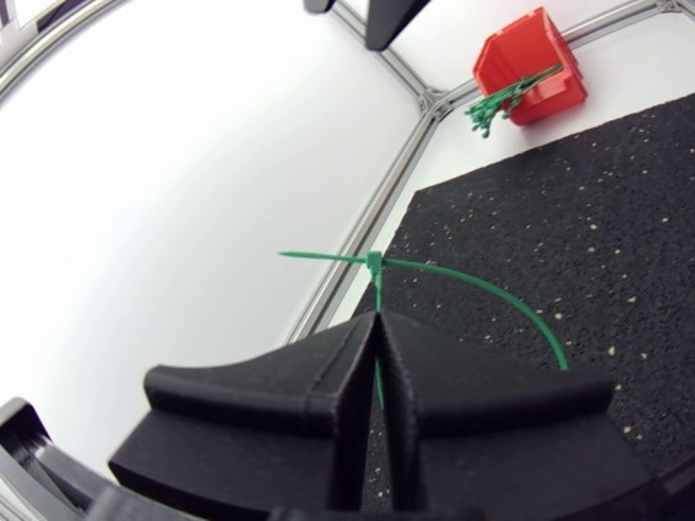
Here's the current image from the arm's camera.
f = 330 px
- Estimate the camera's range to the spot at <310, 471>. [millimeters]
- 34 mm
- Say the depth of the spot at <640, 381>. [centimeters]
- 13.3 cm
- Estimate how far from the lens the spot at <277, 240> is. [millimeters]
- 569 mm
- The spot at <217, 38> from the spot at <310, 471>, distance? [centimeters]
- 73.5 cm
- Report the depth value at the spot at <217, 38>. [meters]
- 0.525 m
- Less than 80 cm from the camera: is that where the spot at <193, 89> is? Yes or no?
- yes
